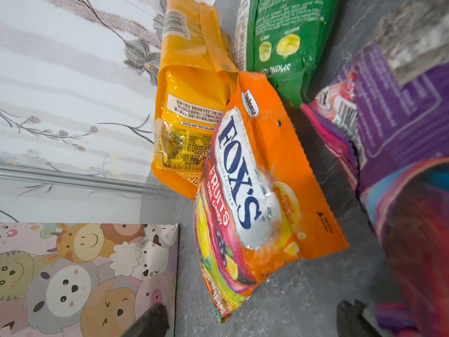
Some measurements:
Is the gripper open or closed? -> The gripper is open.
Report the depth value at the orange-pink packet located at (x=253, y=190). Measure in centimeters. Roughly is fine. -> 11
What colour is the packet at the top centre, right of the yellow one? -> Green and white
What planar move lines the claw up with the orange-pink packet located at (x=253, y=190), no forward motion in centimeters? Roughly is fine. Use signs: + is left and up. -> +0, +4
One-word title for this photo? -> Packets
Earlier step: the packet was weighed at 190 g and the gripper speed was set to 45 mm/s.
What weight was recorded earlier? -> The recorded weight was 190 g.
